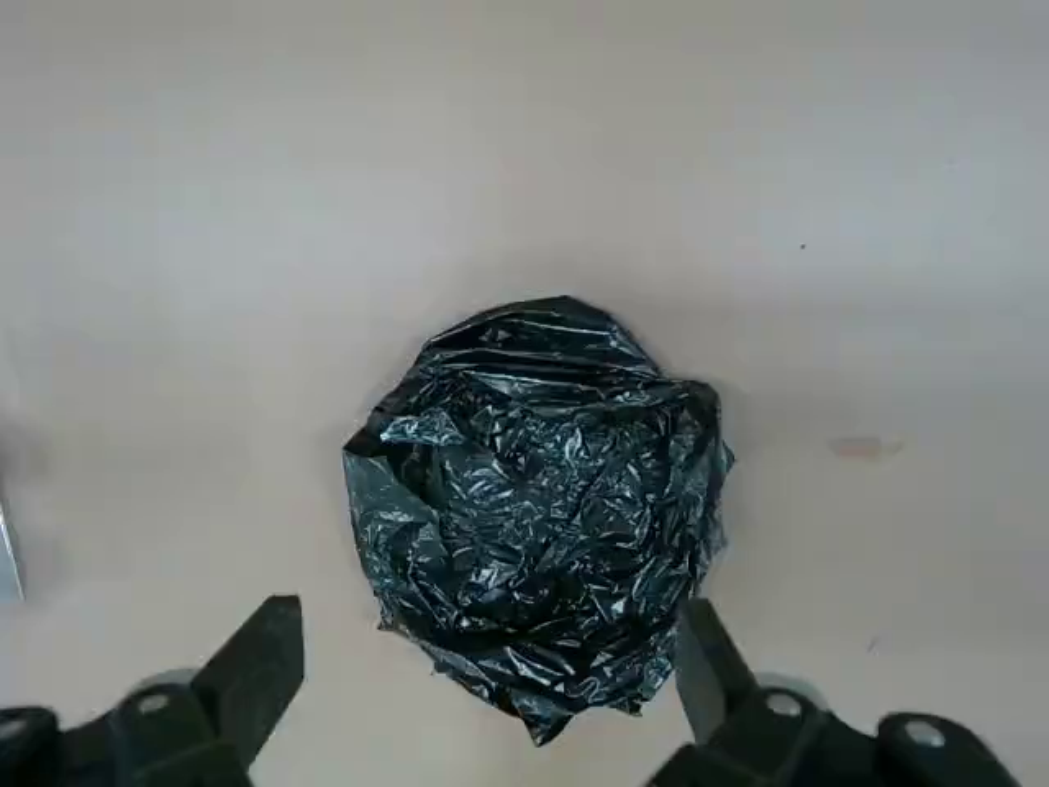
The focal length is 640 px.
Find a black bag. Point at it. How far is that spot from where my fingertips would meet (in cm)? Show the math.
Where the fingertips would meet: pixel (493, 609), depth ≈ 15.6 cm
Black bag: pixel (533, 479), depth ≈ 57.0 cm
Ahead = object depth - fingertip depth = 57.0 - 15.6 = 41.4 cm
Right of the fingertips ≈ 1.4 cm
Down from the fingertips ≈ 1.8 cm
Distance = √(ahead² + right² + down²) = √(41.4² + 1.4² + 1.8²) = 41.5 cm
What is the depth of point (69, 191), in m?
0.536
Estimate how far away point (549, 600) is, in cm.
60.8
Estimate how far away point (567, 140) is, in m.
0.529
